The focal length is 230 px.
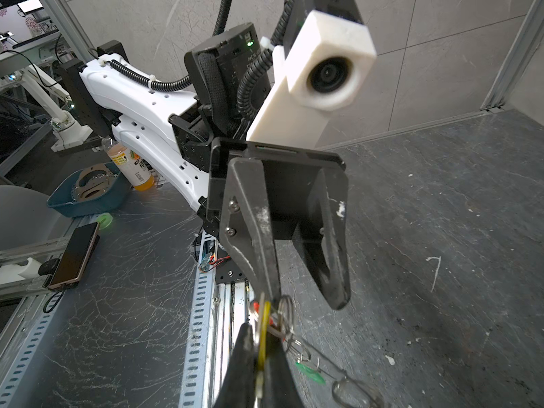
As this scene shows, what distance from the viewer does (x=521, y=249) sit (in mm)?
411

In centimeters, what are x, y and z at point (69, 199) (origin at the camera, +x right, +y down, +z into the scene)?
(-66.1, -1.5, 71.1)

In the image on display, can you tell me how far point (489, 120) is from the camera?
2.056 ft

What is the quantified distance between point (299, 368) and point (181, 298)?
0.455 meters

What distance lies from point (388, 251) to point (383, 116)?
1.433 ft

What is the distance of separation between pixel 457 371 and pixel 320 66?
0.419m

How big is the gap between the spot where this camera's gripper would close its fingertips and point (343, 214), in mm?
84

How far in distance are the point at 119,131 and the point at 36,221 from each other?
0.720 metres

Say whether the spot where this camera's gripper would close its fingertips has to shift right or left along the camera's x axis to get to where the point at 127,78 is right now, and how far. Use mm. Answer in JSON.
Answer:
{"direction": "left", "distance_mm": 193}

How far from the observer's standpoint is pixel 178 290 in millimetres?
469

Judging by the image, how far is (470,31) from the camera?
58.2 cm

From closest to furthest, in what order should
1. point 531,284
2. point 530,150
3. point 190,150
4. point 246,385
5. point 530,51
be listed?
point 246,385, point 190,150, point 531,284, point 530,150, point 530,51

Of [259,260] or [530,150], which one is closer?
[259,260]

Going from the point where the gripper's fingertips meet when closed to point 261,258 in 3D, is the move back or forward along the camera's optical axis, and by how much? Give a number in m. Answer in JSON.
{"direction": "forward", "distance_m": 0.020}

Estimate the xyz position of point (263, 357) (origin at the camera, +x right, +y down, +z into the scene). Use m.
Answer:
(-0.003, 0.046, 0.074)

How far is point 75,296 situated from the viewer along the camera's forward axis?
503 millimetres

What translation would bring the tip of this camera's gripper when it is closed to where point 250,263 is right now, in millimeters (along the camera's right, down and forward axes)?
(-7, -17, 42)

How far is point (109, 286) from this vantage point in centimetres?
50.5

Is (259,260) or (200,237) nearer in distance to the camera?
(259,260)

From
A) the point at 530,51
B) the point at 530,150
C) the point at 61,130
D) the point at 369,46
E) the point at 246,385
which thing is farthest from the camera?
the point at 61,130

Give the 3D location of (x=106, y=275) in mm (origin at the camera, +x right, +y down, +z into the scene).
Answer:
(-395, 161, 524)

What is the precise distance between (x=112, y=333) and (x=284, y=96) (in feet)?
1.748

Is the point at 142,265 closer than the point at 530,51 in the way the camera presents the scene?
Yes

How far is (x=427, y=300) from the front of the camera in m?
0.385

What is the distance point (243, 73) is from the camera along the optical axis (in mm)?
190

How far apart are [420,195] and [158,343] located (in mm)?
598

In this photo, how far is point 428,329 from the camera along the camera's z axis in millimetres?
360
